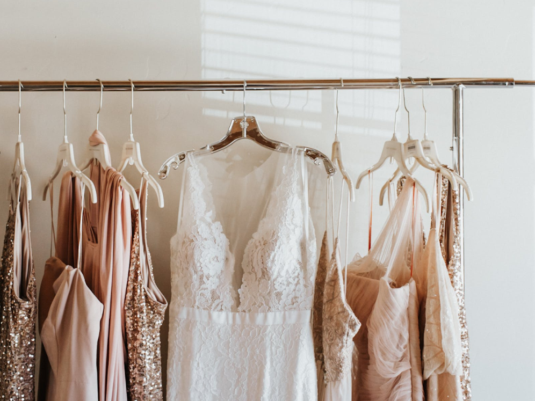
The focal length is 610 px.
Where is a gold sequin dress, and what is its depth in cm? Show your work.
Location: (456, 269)
Opposite edges: (440, 174), (470, 399)
Size in pixels = √((470 - 440)² + (399 - 174)²) = 227 px
True size ≈ 54.9 cm
Distance from the camera = focal length × true size / size in pixels = 610 × 54.9 / 227 = 147.5 cm
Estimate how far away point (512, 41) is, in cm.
190.0
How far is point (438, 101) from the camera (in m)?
1.874
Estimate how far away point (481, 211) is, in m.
1.896
